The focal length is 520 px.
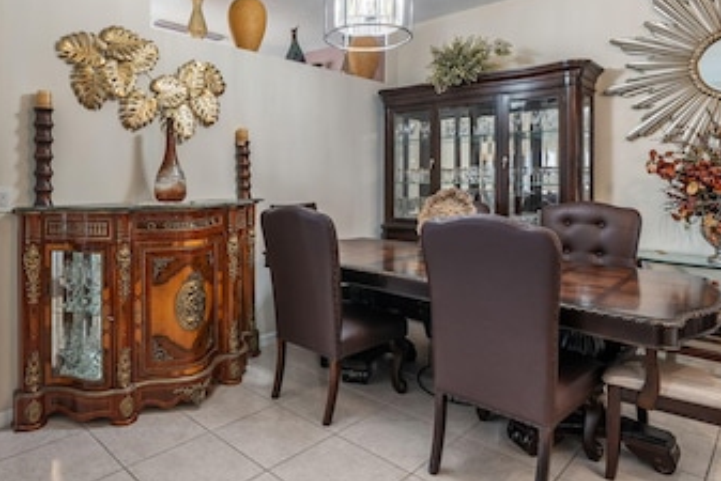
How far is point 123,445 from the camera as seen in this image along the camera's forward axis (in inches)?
89.8

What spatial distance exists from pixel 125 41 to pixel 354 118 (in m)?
2.09

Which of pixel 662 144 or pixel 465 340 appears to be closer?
pixel 465 340

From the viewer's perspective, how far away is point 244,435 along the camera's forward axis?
2443 mm

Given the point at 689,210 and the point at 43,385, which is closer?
the point at 43,385

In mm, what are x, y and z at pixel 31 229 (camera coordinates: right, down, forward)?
(-1564, -53, 2266)

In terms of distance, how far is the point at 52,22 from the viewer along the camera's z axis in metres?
2.34

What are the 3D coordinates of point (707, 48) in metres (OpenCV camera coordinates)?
(2.06, -1.19, 3.35)

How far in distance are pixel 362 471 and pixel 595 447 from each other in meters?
1.00

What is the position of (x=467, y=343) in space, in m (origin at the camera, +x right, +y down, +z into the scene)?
(0.38, 0.37, 2.08)

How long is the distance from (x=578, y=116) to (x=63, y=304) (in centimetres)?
326

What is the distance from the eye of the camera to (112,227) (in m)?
2.35

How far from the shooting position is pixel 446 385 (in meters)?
2.19

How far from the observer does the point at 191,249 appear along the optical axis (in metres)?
2.63

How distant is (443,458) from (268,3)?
3416 millimetres

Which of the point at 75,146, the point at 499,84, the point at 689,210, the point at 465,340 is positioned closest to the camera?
the point at 465,340

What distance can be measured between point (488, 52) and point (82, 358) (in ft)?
11.2

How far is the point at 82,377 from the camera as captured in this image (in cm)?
244

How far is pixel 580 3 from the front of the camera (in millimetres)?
3777

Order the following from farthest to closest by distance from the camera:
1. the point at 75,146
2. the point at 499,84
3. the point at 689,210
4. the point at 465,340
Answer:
1. the point at 499,84
2. the point at 689,210
3. the point at 75,146
4. the point at 465,340

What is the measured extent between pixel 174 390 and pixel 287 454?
71 cm

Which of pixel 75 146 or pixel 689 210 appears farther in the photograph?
pixel 689 210

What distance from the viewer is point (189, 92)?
2.99 m
